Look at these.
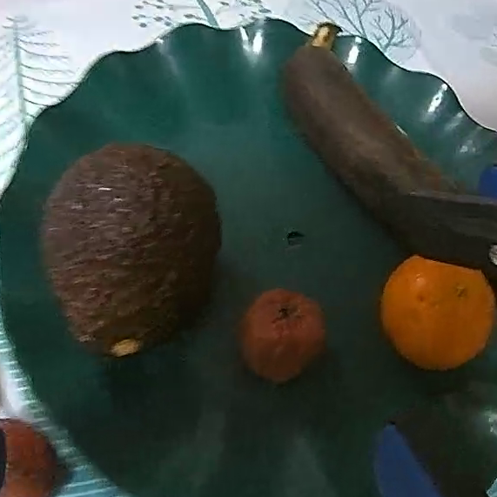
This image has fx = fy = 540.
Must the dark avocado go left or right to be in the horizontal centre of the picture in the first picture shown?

right

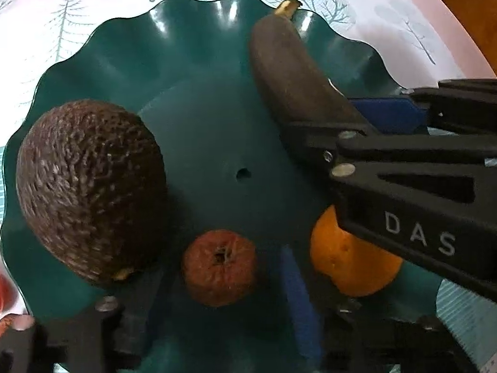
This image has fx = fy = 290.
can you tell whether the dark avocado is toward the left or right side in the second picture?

left

